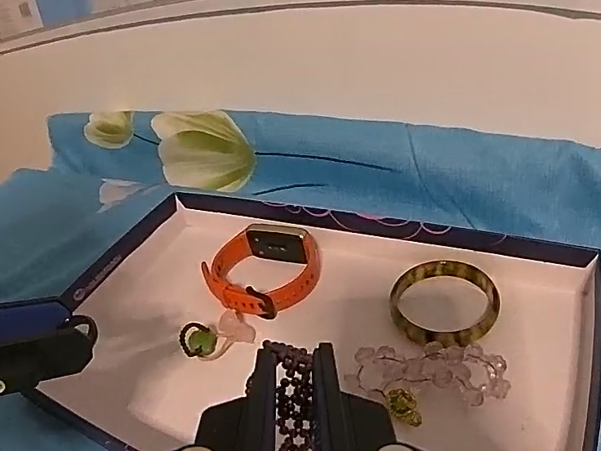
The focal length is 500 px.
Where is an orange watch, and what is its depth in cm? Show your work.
Position in the image: (261, 240)
Endpoints: (222, 302), (312, 236)
Apparent size = √((312 − 222)² + (302 − 236)²) = 112 px
Real size ≈ 6.8 cm
Depth = focal length × real size ÷ apparent size = 500 × 6.8 ÷ 112 = 30.4 cm
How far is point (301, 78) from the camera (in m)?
0.395
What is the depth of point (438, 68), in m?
0.331
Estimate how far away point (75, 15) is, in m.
0.480
